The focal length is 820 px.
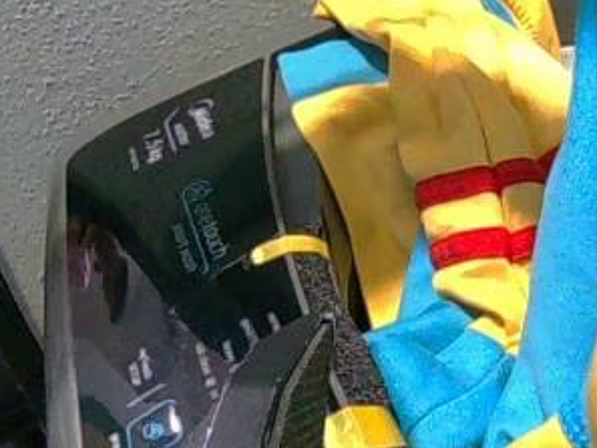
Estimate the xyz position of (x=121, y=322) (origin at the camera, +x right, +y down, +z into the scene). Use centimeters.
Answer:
(-5.8, 3.3, 28.8)

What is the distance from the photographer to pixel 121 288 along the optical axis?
30.1 cm

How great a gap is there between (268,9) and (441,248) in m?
0.301

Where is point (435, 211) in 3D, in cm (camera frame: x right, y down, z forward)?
(4.9, -0.4, 28.9)

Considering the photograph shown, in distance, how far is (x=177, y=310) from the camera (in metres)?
0.280

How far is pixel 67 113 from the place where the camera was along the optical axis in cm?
54.9

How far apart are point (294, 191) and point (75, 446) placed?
0.366 feet

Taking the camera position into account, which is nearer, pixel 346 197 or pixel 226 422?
pixel 226 422

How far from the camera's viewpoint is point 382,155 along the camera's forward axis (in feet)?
1.037

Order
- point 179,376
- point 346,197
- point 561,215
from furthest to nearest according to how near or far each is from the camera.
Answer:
point 346,197 > point 179,376 > point 561,215

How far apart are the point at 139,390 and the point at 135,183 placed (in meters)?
0.105

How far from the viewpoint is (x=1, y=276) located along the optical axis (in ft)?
1.980

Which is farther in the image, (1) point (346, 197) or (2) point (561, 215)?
(1) point (346, 197)

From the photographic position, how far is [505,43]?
0.295m

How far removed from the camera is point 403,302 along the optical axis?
291mm

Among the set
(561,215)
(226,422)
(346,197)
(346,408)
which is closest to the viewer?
(226,422)

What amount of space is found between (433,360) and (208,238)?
0.318 feet

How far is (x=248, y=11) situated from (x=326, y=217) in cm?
27.6

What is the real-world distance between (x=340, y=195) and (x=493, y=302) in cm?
7.7

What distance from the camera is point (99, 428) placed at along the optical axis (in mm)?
259

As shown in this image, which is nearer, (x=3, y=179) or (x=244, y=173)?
(x=244, y=173)

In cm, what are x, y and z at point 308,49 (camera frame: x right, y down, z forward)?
(0.5, -7.8, 36.8)

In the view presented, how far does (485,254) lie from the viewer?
27.2cm
